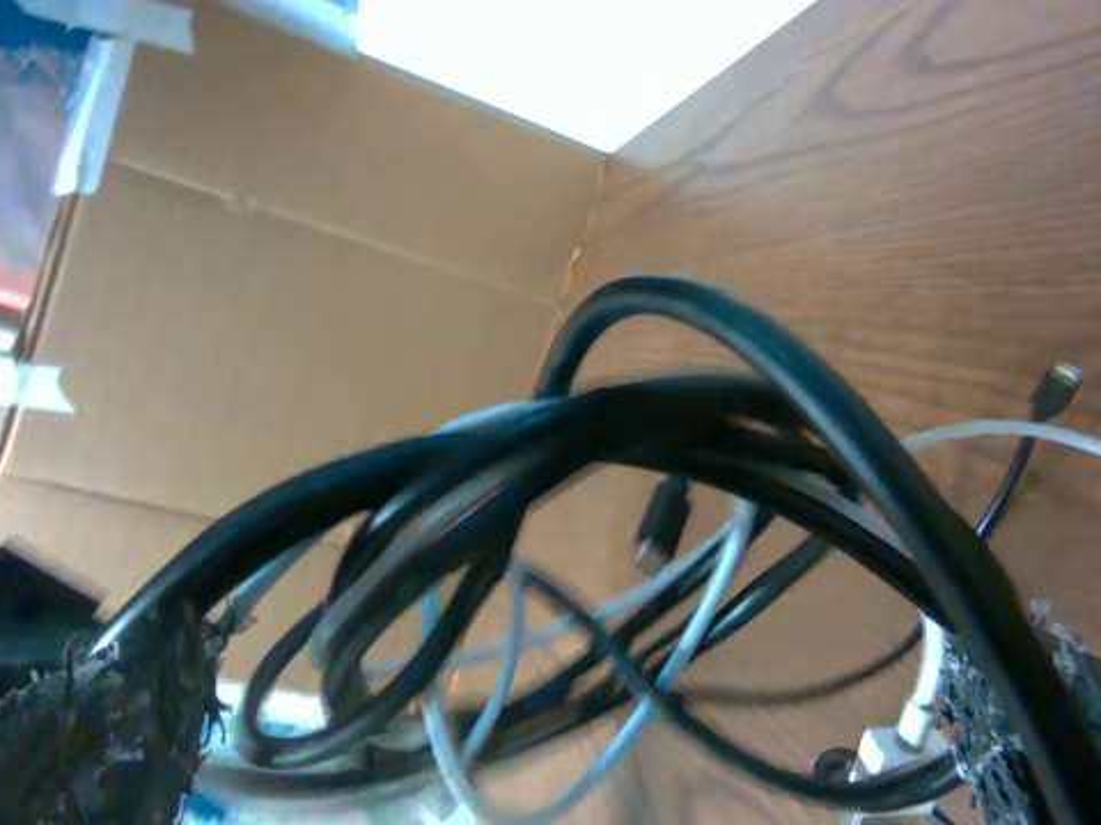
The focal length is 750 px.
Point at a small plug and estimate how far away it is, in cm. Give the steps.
Pixel: (1060, 381)
Endpoints: (1036, 419), (1073, 364)
Span in pixels = √((1073 - 1036)² + (419 - 364)²) = 66 px
Real span ≈ 2.5 cm
Distance from the camera = focal length · real span / span in pixels = 750 · 2.5 / 66 = 28.4 cm
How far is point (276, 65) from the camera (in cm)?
90.0
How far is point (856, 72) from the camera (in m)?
0.49
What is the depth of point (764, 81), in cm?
62.4
